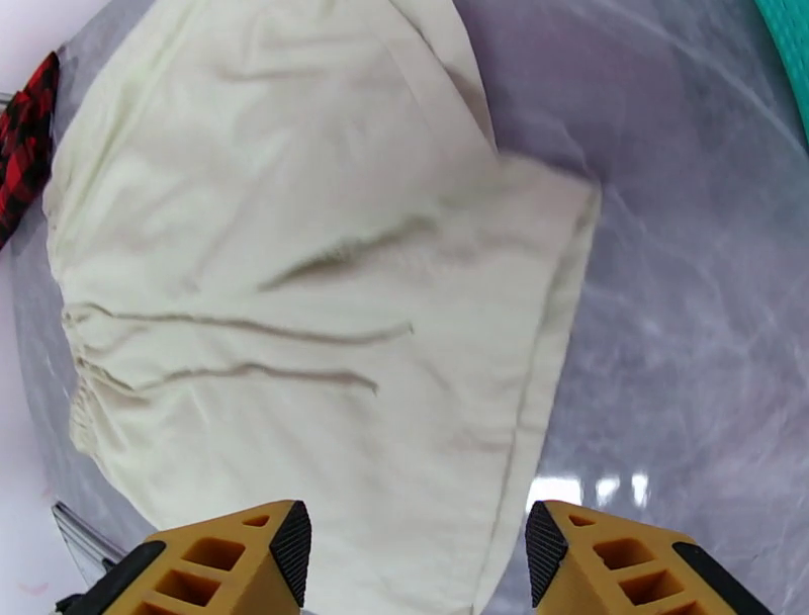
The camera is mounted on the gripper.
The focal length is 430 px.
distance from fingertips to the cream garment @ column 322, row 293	16.8 cm
